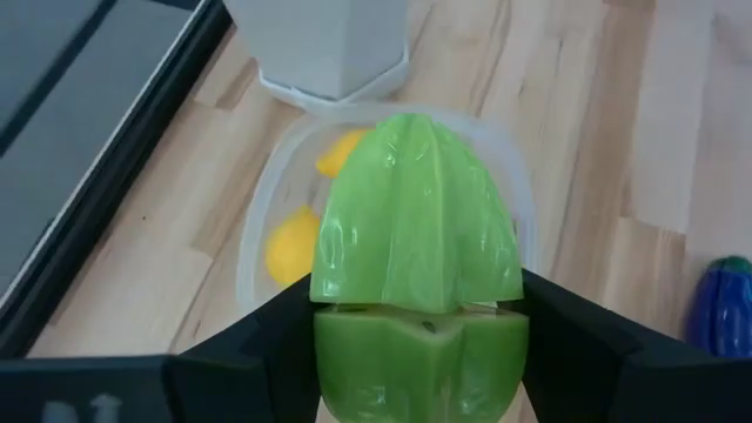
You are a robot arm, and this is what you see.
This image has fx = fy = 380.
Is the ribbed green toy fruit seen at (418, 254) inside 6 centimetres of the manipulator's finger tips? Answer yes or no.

Yes

